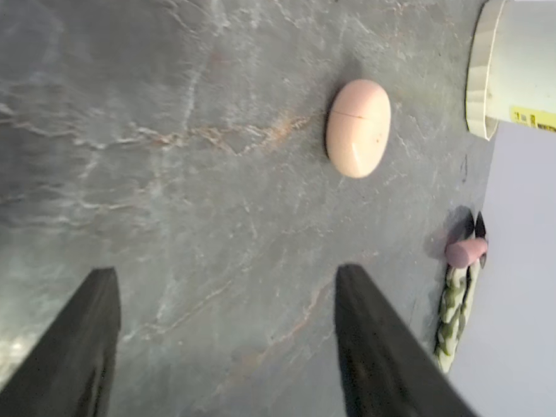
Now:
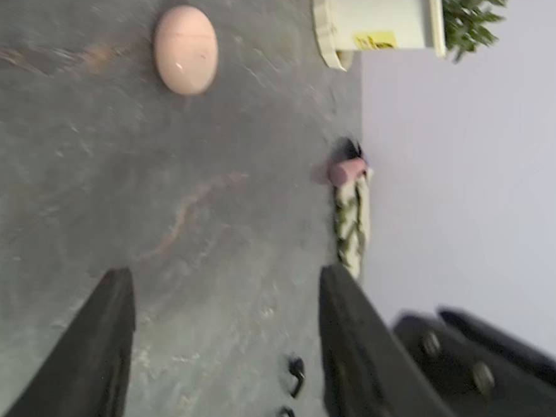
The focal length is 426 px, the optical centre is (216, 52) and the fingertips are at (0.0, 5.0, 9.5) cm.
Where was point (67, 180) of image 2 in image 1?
[233, 262]
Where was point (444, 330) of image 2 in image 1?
out of view
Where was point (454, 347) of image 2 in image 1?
out of view
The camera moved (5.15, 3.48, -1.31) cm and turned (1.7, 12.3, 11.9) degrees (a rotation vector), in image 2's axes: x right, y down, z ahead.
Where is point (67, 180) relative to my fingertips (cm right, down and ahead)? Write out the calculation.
In image 1: (233, 262)
Lens distortion: small
Without the rotation = (233, 262) rotated by (-1.7, -12.3, -11.9) degrees = (187, 280)
Parallax in x = 187 − 67 = 120 px
Pixels from centre = 187 − 216 = -29 px
Depth = (focal length × move right − pixels from centre × move ahead) / parallax = (426 × 5.15 − (-29) × (-1.31)) / 120 = (2193.9 − 37.99) / 120 = 2155.91 / 120 = 18.0 cm
Right of the camera ≈ -6.3 cm
Down from the camera ≈ 5.0 cm
Offset = (right, down, depth) − fingertips = (-6.3, 5.0, 18.0) − (0.0, 5.0, 9.5) = (-6.3, 0.0, 8.5) cm
If I closed now, would that point be between the fingertips? no
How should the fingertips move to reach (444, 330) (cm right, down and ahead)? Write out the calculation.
In image 1: out of view, so can't triangulate
Estimated depth ≈ 14.4 cm
Right of the camera ≈ 7.7 cm
Down from the camera ≈ 8.8 cm
Offset = (right, down, depth) − fingertips = (7.7, 8.8, 14.4) − (0.0, 5.0, 9.5) = (7.7, 3.8, 4.9) cm
If I closed now, would that point be between the fingertips? no
